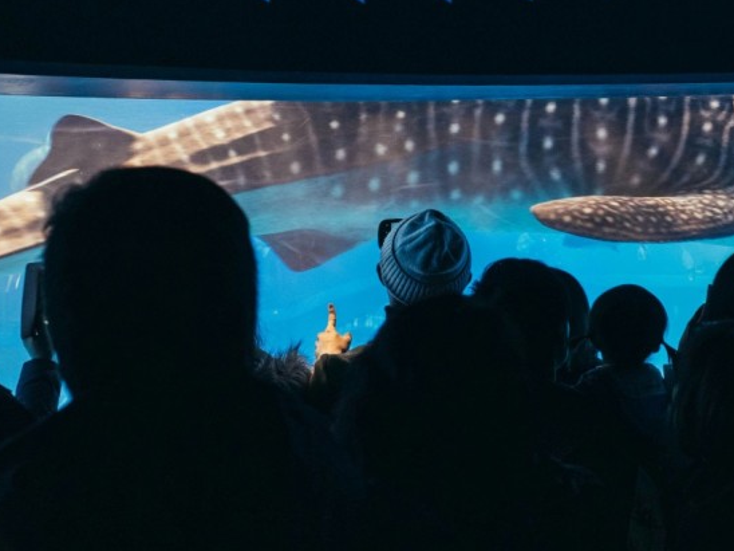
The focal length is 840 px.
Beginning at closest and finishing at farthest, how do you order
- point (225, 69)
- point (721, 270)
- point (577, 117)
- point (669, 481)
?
point (669, 481), point (721, 270), point (225, 69), point (577, 117)

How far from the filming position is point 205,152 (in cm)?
692

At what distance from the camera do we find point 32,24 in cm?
426

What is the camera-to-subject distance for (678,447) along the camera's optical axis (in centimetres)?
185

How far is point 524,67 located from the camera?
508cm

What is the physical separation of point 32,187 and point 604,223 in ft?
14.6

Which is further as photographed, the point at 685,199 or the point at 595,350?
the point at 685,199

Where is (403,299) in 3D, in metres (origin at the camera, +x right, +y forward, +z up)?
(0.12, 2.73, -0.08)

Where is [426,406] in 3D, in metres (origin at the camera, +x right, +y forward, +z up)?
(0.11, 1.50, -0.23)

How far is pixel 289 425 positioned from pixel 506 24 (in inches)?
169

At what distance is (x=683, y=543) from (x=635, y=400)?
80cm

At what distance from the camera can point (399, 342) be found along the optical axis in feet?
5.08

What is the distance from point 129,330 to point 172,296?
77 millimetres

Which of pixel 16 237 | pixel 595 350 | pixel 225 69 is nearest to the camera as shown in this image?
pixel 595 350

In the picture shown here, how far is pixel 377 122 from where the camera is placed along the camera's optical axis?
724 cm

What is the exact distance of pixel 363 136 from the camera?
285 inches

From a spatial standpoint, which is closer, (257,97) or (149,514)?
(149,514)

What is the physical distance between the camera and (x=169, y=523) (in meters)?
1.18

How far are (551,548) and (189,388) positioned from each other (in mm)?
775

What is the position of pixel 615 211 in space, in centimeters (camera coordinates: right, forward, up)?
(205, 678, 53)

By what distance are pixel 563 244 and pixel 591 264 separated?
27.2 inches

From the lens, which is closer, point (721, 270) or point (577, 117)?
point (721, 270)

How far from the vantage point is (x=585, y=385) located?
7.34 ft
